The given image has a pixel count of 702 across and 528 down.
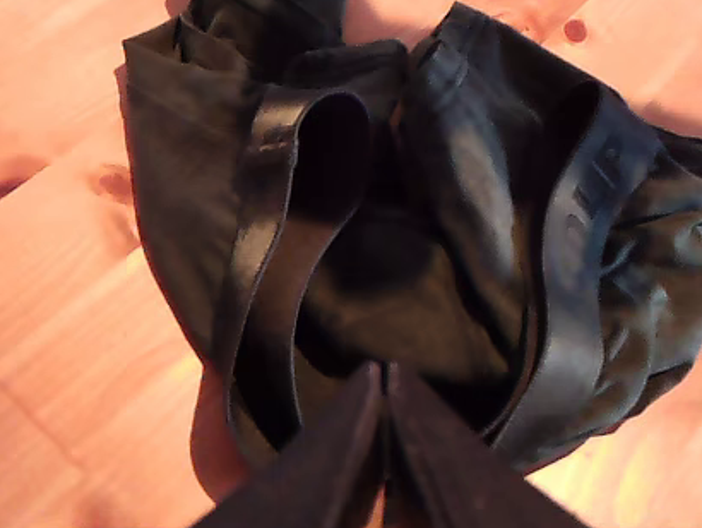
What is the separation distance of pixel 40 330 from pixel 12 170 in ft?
0.211

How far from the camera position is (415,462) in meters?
0.098

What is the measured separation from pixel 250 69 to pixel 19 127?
9.0 centimetres

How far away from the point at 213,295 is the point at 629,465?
154 mm

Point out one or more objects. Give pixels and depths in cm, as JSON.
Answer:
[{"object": "underwear", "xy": [432, 208], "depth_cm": 26.1}]

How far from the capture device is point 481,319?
0.251 meters

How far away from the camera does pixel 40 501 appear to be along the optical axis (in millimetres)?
242

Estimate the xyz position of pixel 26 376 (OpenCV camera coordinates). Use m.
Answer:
(-0.105, 0.036, 0.257)

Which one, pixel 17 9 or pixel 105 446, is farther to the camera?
pixel 17 9

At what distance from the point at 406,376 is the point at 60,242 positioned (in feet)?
0.627

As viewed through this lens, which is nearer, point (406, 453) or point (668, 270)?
point (406, 453)

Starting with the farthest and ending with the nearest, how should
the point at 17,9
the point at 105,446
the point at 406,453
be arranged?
the point at 17,9 > the point at 105,446 > the point at 406,453

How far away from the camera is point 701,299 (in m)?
0.269

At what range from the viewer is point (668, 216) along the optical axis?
0.911 feet

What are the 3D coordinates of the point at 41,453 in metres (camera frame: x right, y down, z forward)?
(-0.096, 0.059, 0.248)

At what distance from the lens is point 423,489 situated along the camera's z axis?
3.64 inches

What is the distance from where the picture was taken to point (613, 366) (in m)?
0.251

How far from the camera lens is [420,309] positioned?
25.2 centimetres
